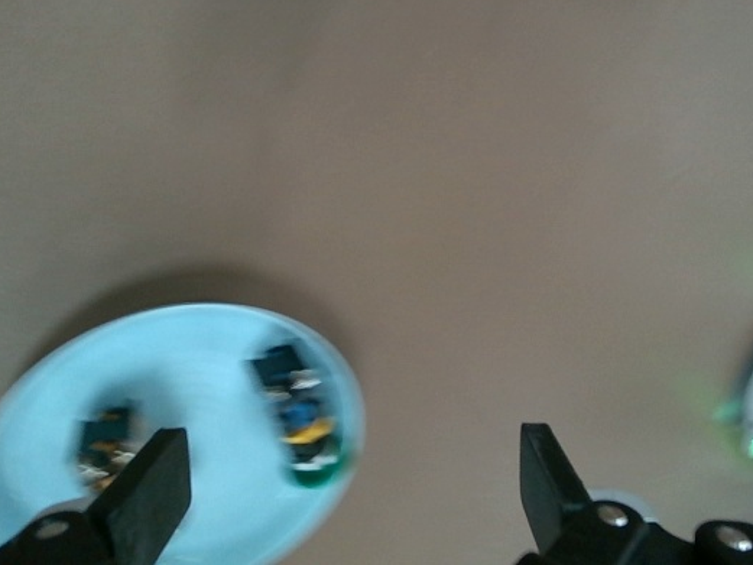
right shift needed to reach the blue plate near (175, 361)?
Nope

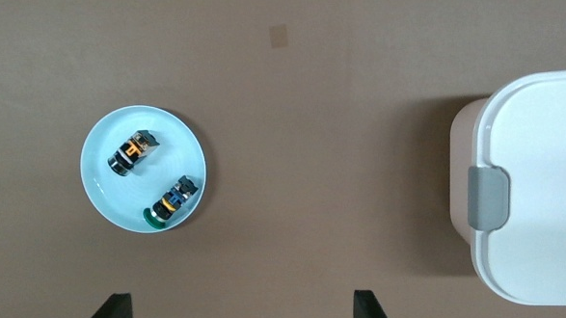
right shift needed to reach the blue plate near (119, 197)?
Nope

